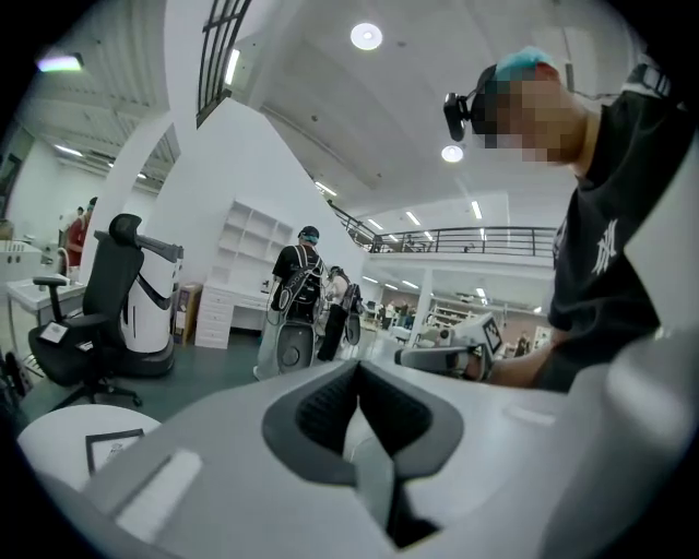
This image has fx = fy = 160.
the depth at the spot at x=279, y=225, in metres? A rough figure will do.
About 2.6 metres from the camera.

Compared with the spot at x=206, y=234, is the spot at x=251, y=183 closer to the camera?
No

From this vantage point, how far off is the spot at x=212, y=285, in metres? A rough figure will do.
It's roughly 1.7 metres from the lens.

